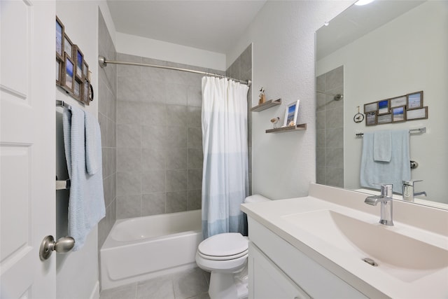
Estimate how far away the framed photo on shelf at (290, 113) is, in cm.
130.2
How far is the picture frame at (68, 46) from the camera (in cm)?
90.7
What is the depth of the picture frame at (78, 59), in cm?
102.8
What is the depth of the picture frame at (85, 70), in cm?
116.8
